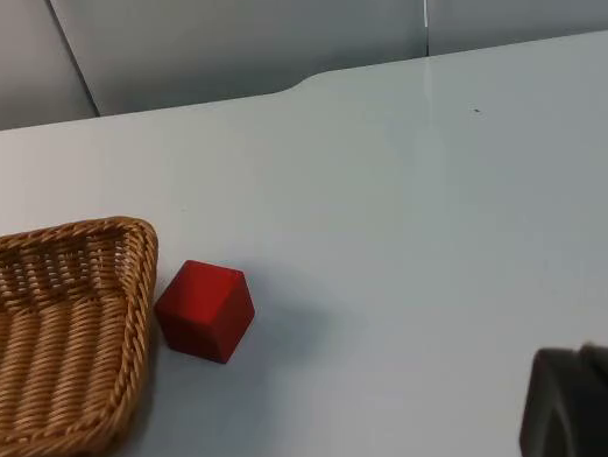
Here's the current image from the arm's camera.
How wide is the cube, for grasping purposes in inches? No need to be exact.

3 inches

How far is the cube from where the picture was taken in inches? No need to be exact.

19 inches

